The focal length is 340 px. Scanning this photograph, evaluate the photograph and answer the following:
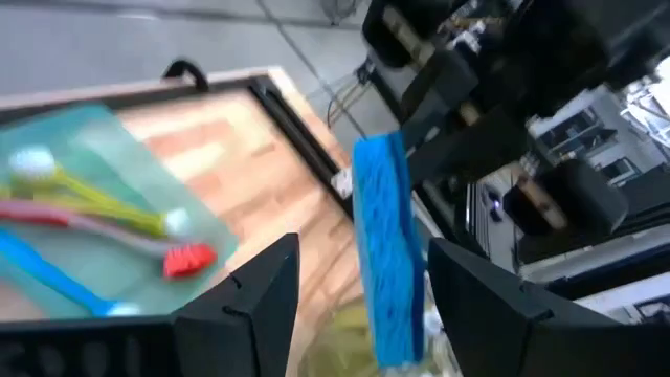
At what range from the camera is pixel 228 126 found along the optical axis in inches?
25.81

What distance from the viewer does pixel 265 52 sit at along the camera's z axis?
2.584 meters

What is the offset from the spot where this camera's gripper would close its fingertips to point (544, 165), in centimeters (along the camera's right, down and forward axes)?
(10.7, -3.3, 8.0)

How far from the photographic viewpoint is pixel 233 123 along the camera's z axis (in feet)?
2.199

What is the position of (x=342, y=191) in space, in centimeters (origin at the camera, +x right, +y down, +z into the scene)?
(1.1, -0.1, 76.5)

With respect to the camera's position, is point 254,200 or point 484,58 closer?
point 484,58

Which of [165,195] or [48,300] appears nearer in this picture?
[48,300]

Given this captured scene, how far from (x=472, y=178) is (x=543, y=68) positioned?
0.070 m

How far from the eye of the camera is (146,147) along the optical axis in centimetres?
51.0

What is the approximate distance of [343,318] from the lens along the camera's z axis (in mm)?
493

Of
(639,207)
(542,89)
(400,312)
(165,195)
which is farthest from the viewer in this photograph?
(639,207)

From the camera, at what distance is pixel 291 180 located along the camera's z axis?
0.698 m

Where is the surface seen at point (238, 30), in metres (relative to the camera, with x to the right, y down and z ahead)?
(-0.733, -1.178, 2.473)

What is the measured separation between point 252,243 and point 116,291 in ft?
0.672

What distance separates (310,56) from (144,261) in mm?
2950

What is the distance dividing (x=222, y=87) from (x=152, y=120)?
0.615 ft

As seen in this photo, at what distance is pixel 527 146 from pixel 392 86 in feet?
2.966

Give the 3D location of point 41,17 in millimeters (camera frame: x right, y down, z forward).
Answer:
(-1280, -752, 1450)

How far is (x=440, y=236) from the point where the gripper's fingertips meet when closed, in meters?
0.980

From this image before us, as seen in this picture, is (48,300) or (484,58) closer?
(484,58)

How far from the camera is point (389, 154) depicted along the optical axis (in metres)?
0.108

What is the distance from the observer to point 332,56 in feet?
11.129

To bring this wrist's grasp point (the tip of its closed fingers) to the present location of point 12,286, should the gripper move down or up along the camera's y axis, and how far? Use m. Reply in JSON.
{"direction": "down", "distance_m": 0.074}

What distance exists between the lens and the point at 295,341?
0.512 m

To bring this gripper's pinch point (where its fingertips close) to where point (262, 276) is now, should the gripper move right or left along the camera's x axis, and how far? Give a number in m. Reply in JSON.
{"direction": "left", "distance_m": 0.027}

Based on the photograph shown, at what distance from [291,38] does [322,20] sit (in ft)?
3.141

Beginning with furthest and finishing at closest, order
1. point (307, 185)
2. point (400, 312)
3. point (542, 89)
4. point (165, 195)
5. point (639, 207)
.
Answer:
point (639, 207) > point (307, 185) > point (165, 195) > point (542, 89) > point (400, 312)
